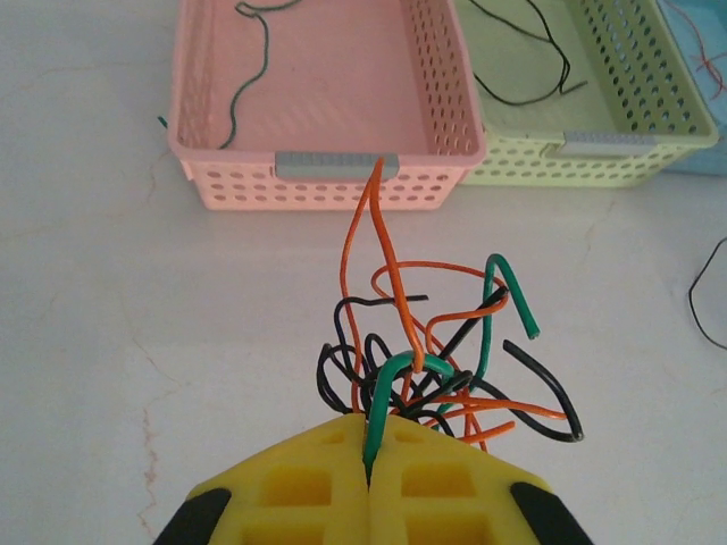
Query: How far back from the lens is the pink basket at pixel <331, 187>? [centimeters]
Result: 32.4 centimeters.
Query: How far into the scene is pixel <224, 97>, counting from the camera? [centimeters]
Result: 38.8 centimeters.
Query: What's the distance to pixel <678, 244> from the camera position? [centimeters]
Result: 41.3 centimeters.
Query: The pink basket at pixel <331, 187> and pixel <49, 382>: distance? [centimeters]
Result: 22.4 centimeters.
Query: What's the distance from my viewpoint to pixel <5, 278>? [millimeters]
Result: 301 millimeters.
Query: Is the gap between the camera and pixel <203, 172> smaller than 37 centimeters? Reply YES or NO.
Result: YES.
